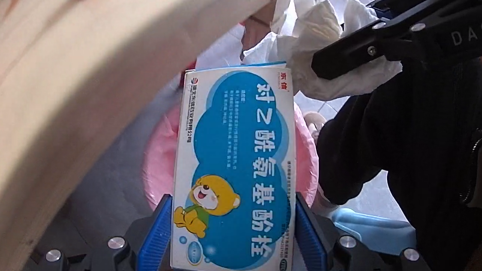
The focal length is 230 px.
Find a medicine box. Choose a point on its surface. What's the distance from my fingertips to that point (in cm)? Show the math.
Where the fingertips would meet: pixel (233, 201), depth ≈ 13.1 cm
Medicine box: pixel (234, 170), depth ≈ 10.6 cm
Ahead = object depth - fingertip depth = 10.6 - 13.1 = -2.5 cm
Right of the fingertips ≈ 0.0 cm
Down from the fingertips ≈ -2.1 cm
Total distance = √(ahead² + right² + down²) = √((-2.5)² + 0.0² + (-2.1)²) = 3.3 cm
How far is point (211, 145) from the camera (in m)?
0.11
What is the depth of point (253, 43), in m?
0.47
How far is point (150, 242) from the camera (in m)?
0.08
